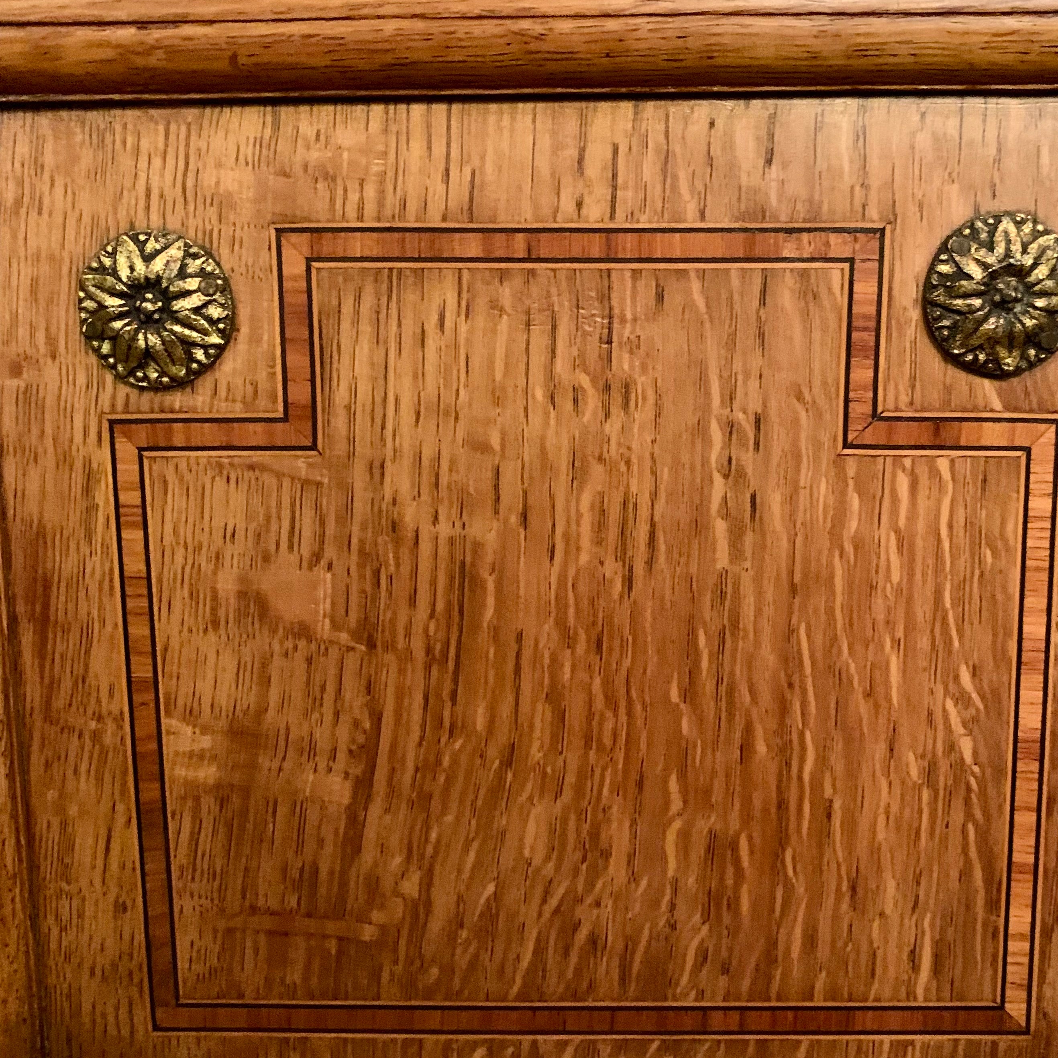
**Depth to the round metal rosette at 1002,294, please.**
25.3 centimetres

